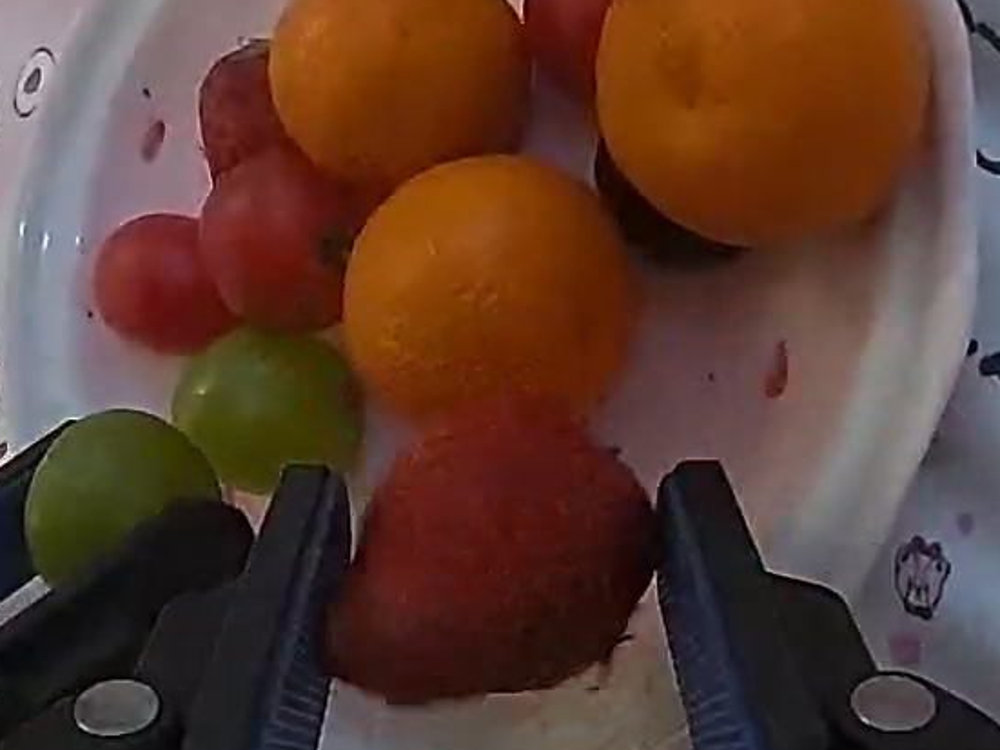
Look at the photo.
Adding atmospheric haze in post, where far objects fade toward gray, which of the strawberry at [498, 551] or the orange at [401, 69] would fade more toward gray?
the orange
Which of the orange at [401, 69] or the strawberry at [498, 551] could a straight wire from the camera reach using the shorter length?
the strawberry
